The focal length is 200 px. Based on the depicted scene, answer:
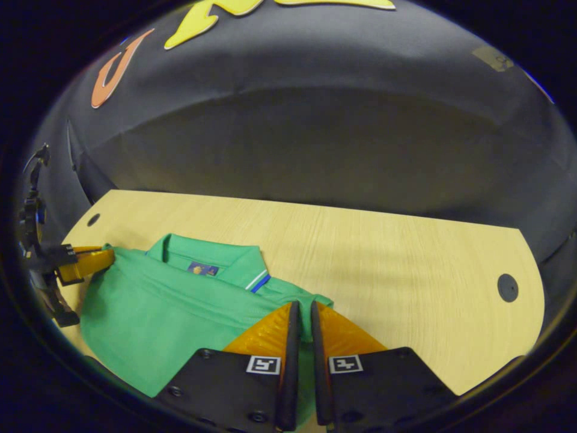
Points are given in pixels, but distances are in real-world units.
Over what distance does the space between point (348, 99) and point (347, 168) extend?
100 millimetres

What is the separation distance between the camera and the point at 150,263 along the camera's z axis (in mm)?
188

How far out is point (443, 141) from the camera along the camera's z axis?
0.511ft

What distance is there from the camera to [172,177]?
1.035 feet

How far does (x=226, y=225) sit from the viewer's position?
0.860 feet

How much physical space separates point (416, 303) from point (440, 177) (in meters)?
0.185

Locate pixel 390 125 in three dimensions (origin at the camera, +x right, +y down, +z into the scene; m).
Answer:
(0.110, -0.116, 0.168)

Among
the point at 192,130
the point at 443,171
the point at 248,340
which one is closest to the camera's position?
the point at 248,340

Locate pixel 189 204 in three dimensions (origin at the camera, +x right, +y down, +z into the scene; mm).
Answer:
(-180, -26, 314)

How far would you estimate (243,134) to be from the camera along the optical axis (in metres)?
0.224

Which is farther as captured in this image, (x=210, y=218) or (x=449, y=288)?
(x=210, y=218)

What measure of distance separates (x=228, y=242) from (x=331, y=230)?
0.133 meters

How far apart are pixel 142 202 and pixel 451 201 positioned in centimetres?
59.0

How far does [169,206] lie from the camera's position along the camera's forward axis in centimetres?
31.4

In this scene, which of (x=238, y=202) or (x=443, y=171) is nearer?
(x=443, y=171)

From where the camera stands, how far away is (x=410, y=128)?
16.2 centimetres

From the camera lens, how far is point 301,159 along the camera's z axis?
235mm

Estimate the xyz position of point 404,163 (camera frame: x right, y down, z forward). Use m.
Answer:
(0.142, -0.076, 0.199)

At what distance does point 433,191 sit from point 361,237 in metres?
0.134

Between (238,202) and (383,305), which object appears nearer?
(383,305)

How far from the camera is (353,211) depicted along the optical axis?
26.6 centimetres

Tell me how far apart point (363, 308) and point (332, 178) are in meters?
0.184

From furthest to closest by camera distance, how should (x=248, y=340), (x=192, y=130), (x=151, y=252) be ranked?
1. (x=192, y=130)
2. (x=151, y=252)
3. (x=248, y=340)
